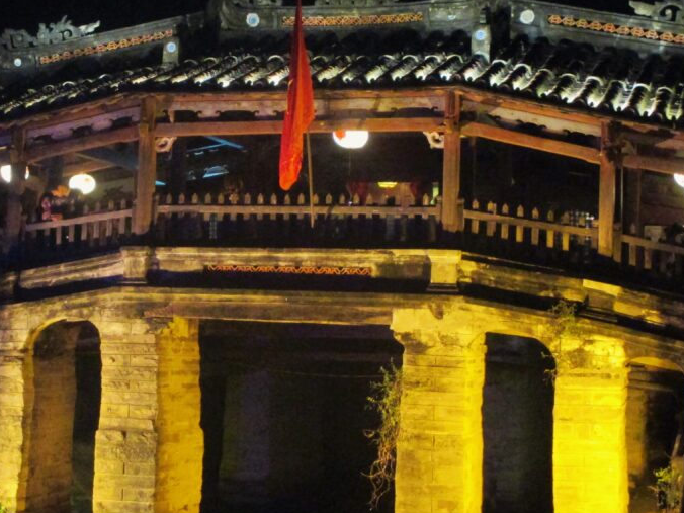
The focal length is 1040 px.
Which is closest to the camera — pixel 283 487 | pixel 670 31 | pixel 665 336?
pixel 665 336

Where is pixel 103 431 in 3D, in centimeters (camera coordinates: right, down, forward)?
(-345, 253, 1483)

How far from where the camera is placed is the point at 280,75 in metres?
14.9

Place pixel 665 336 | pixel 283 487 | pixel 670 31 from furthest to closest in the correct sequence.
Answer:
pixel 283 487, pixel 670 31, pixel 665 336

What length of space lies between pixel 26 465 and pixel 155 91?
6.10 metres

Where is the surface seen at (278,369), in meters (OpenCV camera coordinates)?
(-1.17, 2.09, 19.09)

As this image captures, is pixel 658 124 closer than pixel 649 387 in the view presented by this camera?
Yes

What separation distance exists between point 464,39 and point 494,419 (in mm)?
6418

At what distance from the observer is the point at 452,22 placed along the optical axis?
16.7 m

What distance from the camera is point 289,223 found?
14815 millimetres

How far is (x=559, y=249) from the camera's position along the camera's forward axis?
1441 cm

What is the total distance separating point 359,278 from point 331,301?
494 mm

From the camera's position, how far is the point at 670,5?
16.3 meters

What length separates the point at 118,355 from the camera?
14972 millimetres

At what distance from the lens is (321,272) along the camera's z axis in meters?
14.4

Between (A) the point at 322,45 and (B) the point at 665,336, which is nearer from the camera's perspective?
(B) the point at 665,336

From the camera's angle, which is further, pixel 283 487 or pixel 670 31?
pixel 283 487

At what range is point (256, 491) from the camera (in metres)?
19.1

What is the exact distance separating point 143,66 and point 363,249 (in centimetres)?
596

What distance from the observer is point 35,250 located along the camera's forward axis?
1611 centimetres

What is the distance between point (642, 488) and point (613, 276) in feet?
15.7

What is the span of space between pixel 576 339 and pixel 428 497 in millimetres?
2834

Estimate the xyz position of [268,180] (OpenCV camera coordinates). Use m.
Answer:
(-1.32, -1.36, 18.58)
